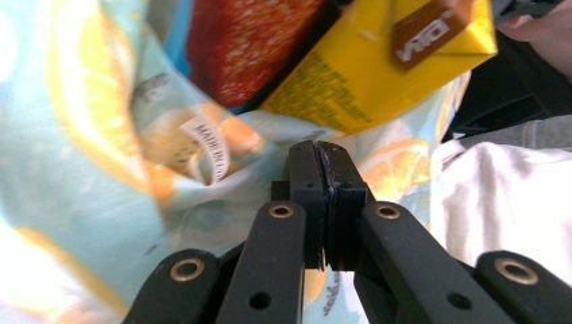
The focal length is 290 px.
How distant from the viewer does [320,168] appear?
8.8cm

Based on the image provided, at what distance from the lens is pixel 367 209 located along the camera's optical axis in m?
0.07

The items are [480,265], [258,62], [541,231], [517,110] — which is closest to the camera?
[480,265]

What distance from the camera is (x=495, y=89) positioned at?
39.9 centimetres

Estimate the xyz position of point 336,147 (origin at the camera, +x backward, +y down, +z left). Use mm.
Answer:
(-100, -5, -18)

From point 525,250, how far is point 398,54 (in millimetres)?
171

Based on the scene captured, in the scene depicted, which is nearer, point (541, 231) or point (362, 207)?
point (362, 207)

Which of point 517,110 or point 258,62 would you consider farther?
point 517,110

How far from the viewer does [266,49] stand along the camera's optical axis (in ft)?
0.34

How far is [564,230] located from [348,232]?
0.20m

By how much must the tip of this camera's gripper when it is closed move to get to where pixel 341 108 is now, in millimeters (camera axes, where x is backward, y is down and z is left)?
(0, -27, -11)

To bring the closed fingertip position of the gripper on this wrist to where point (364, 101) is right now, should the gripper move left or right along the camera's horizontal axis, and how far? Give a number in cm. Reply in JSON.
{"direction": "right", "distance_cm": 1.9}

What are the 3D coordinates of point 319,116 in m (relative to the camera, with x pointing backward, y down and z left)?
(-0.118, -0.018, -0.014)

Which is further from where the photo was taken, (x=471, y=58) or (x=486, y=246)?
(x=486, y=246)

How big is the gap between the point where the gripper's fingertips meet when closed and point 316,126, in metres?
0.02

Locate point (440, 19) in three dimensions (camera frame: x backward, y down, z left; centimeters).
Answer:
(-8.1, -4.0, -4.3)

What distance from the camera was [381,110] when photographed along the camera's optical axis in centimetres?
10.7

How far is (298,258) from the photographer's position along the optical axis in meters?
0.06

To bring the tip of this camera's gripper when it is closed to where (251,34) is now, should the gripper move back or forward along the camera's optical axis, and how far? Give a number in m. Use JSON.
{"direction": "back", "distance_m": 0.018}

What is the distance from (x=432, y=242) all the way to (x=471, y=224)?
0.18 meters

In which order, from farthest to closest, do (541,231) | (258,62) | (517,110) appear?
(517,110)
(541,231)
(258,62)

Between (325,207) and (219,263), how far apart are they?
0.03 metres

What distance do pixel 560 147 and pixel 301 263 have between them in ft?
1.28

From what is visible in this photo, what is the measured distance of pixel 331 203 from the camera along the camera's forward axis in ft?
0.25

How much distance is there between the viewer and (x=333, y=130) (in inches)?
4.44

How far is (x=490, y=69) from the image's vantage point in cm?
38.5
